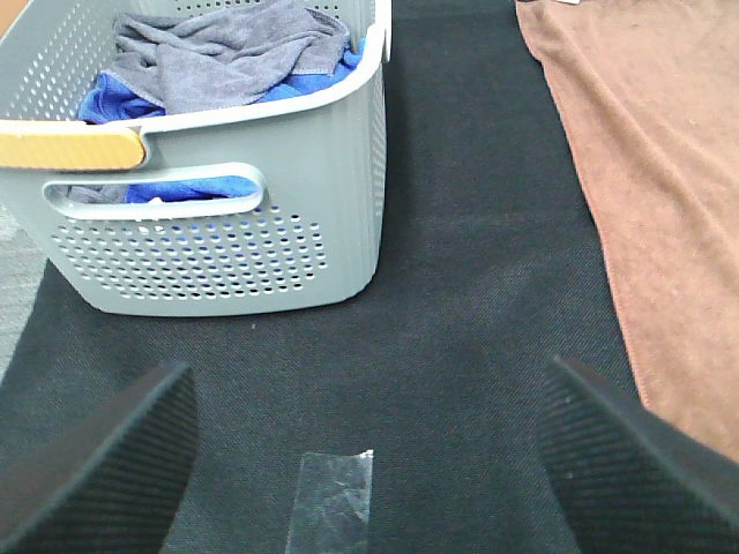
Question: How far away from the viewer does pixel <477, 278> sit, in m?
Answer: 0.433 m

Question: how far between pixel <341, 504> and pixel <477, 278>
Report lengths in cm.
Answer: 18.9 cm

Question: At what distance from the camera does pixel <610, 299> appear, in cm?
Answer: 41.2 cm

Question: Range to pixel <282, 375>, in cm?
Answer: 39.4 cm

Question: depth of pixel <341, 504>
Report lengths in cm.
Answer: 33.7 cm

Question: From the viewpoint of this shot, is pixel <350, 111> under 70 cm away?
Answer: yes

